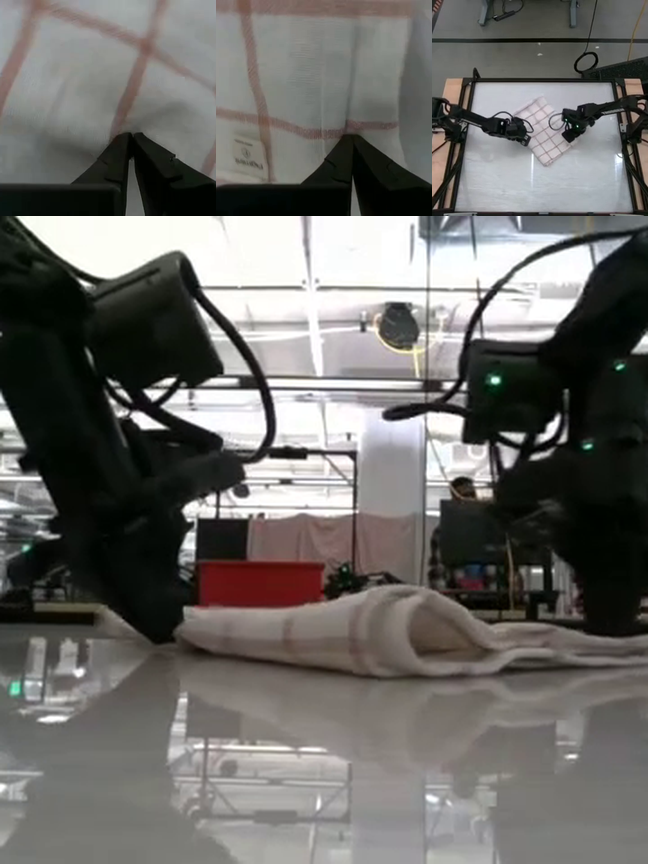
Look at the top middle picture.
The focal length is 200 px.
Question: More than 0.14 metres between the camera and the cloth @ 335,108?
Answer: No

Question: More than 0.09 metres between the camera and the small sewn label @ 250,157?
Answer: Yes

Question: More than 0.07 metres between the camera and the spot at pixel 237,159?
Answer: Yes

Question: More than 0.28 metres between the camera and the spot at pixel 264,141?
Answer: No

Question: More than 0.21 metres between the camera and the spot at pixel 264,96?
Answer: No

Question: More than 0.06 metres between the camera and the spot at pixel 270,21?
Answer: Yes

